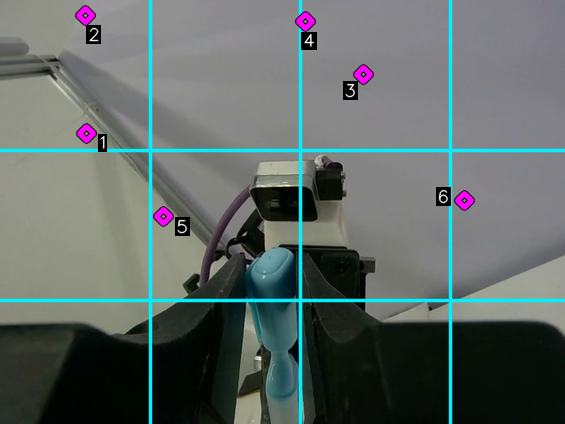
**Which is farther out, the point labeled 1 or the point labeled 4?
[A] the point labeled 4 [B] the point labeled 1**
[B]

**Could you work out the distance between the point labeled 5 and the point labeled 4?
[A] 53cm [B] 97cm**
[A]

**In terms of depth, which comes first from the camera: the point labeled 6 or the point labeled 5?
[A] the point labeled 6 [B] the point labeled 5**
[A]

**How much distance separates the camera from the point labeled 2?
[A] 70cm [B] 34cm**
[A]

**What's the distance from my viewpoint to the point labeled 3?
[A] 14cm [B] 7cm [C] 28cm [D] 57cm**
[D]

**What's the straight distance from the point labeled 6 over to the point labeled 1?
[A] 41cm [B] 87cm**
[B]

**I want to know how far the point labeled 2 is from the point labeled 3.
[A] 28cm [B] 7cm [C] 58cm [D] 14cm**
[C]

